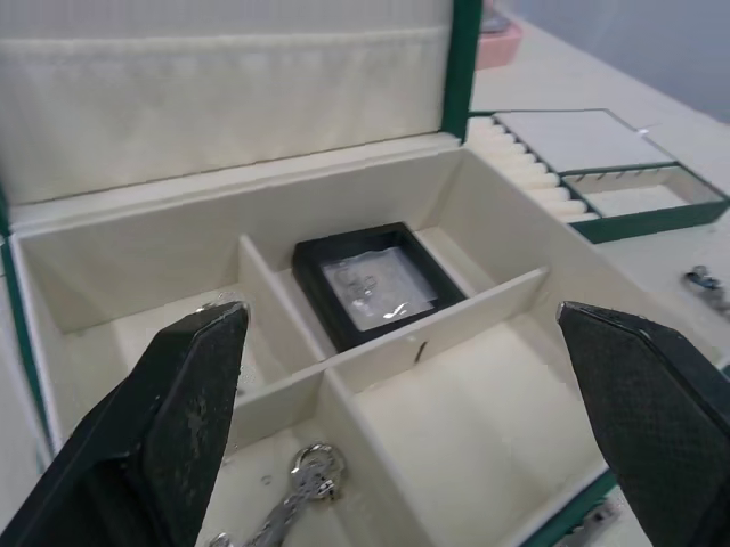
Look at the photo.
Query: Range to the spot at pixel (478, 213), in cm?
Result: approximately 26.4 cm
Query: At what distance from the camera does the spot at pixel (610, 377) appear, in cm?
Result: approximately 8.1 cm
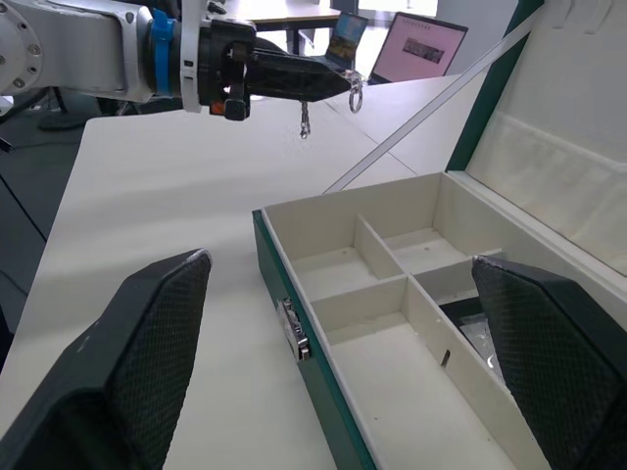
Query: Range to the spot at pixel (367, 258), in cm?
Result: approximately 30.4 cm
Query: At what distance from the camera does the spot at pixel (40, 329) appear, in cm?
Result: approximately 27.6 cm
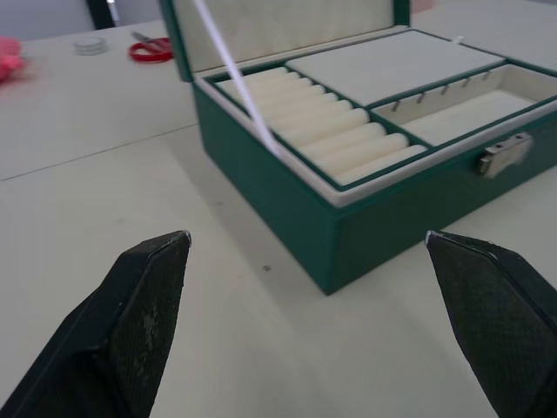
Query: Range to the spot at pixel (507, 131), in cm?
Result: approximately 18.5 cm
Query: At what distance from the camera does the metal clasp at (503, 153) appear, in cm?
Result: approximately 17.8 cm
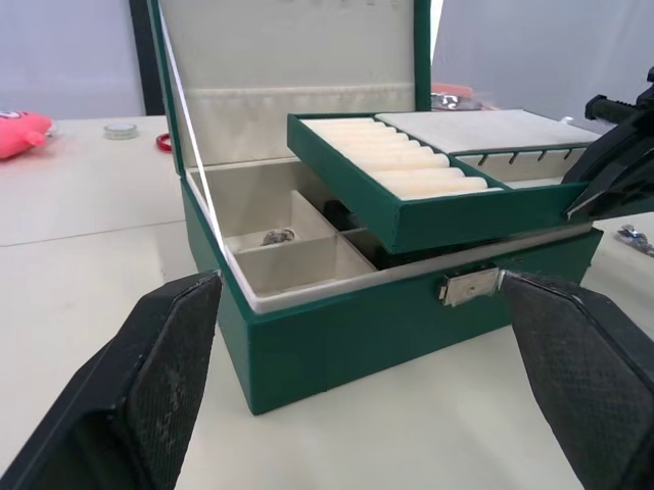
Query: Range to the spot at pixel (430, 303), in cm?
Result: approximately 20.4 cm
Query: At what distance from the camera does the spot at pixel (335, 101) appear, in cm?
Result: approximately 34.8 cm
